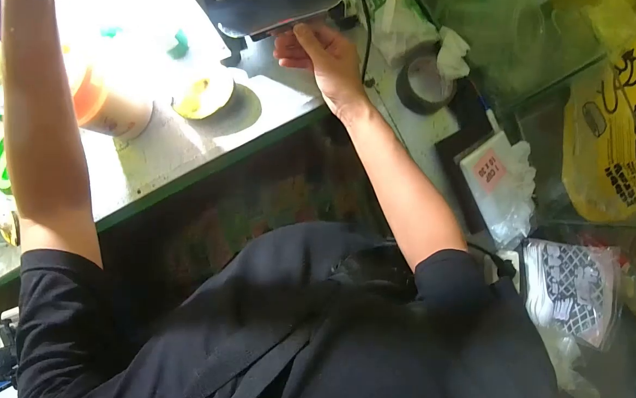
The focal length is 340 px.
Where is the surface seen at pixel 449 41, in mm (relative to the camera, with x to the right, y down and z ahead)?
(224, -251, 483)

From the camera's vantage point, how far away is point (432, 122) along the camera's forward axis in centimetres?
54.2

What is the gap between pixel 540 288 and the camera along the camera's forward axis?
0.503 m

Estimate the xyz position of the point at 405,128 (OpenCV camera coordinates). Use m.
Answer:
(0.148, -0.114, 0.543)

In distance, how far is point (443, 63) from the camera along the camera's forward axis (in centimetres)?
47.8

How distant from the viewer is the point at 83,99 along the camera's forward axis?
1.179 ft

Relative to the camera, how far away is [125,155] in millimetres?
557

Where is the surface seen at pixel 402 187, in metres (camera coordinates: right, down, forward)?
(0.109, -0.013, 0.422)

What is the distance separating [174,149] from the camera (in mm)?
553

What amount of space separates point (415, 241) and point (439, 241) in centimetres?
3.2

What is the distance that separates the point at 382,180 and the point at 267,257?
177 millimetres

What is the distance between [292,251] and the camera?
40.2 centimetres

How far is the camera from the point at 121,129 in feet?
1.614

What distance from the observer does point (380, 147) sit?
425mm

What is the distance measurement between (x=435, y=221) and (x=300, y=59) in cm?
28.0
